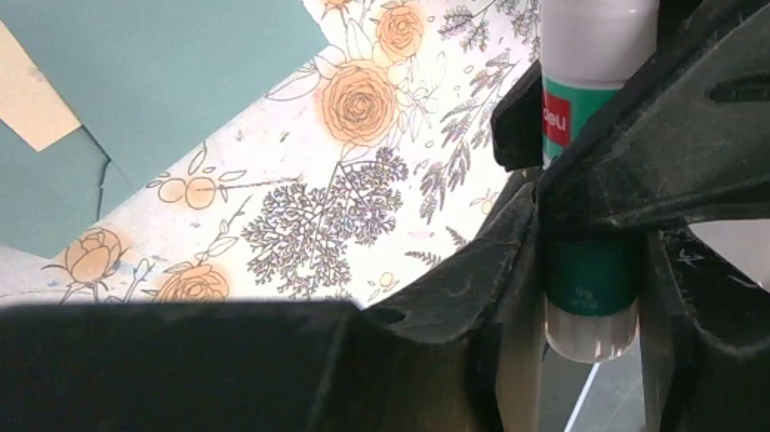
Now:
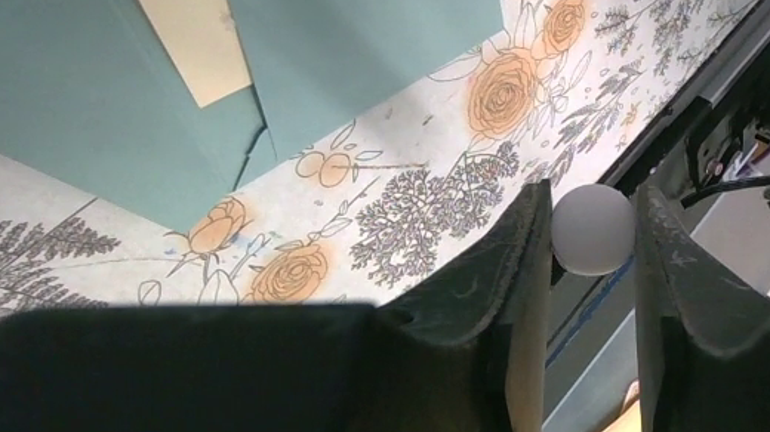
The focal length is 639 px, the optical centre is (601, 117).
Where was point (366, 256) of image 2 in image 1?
[268, 271]
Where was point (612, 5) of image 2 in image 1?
[448, 7]
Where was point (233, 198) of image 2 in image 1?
[102, 229]
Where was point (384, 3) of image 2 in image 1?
[192, 40]
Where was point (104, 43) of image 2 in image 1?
out of view
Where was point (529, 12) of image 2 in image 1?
[355, 27]
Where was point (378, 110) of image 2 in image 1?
[225, 133]
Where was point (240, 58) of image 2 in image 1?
[61, 104]
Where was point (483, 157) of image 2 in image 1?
[362, 164]
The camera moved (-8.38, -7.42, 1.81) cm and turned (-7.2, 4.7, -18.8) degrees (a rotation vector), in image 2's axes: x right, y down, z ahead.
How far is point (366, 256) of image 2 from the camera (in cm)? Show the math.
In image 1: (268, 271)
Lens distortion: small
With the camera's turn undone = (268, 271) rotated by (7.2, -4.7, 18.8) degrees = (183, 67)
Disparity in y = 67 - 256 = -189 px
Pixels from centre = 67 - 117 = -50 px
Depth = (focal length * move down - pixels from centre * move ahead) / disparity = (639 * (-7.42) - (-50) * 1.81) / (-189) = (-4741.38 - (-90.5)) / (-189) = -4650.88 / (-189) = 24.6 cm
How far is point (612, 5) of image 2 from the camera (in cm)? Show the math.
In image 1: (448, 7)
Lens distortion: small
With the camera's turn undone = (448, 7) rotated by (7.2, -4.7, 18.8) degrees = (446, -135)
Disparity in x = 446 - 612 = -166 px
Pixels from centre = 446 - 601 = -155 px
Depth = (focal length * move right - pixels from centre * move ahead) / disparity = (639 * (-8.38) - (-155) * 1.81) / (-166) = (-5354.82 - (-280.55)) / (-166) = -5074.27 / (-166) = 30.6 cm
